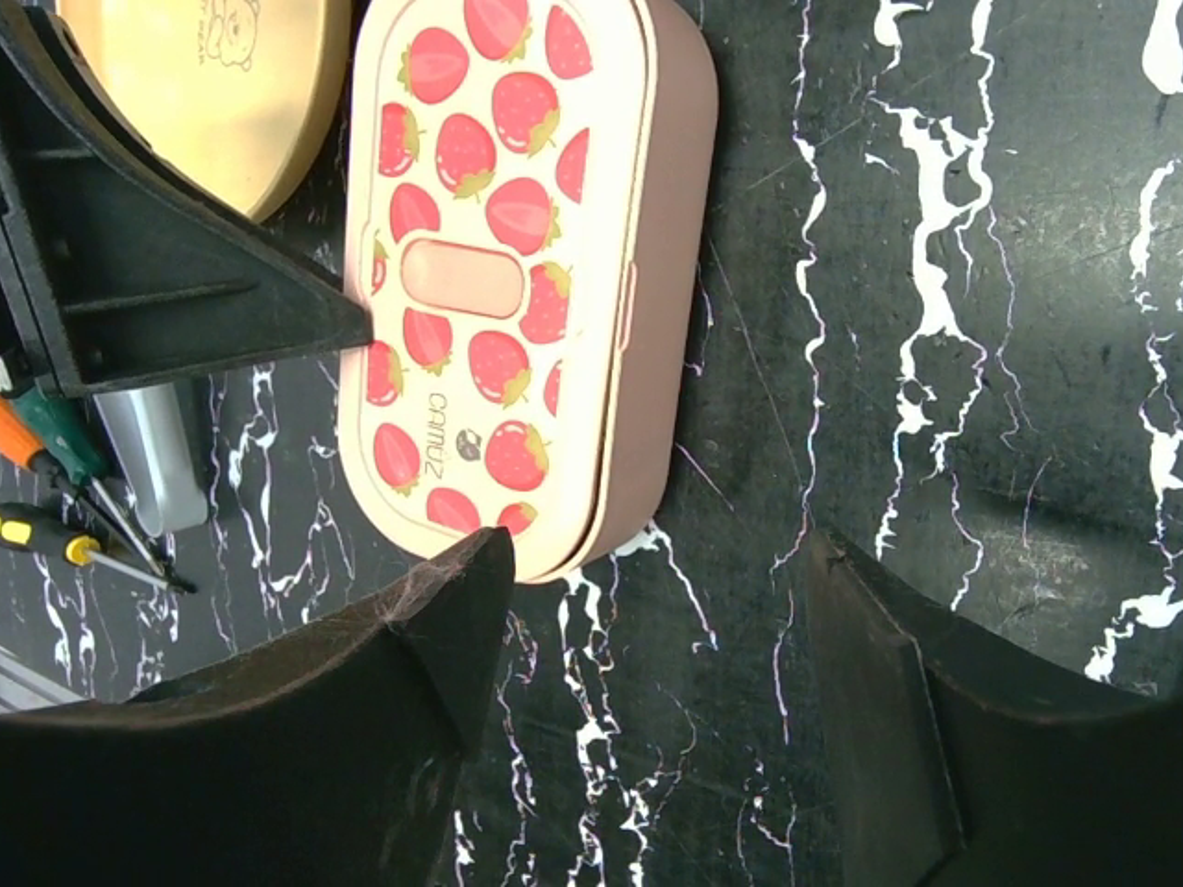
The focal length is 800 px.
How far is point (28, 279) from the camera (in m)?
0.203
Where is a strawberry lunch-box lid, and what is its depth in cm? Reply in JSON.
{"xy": [527, 146], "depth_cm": 22.4}
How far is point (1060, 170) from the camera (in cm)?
20.4
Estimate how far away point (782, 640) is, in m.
0.264
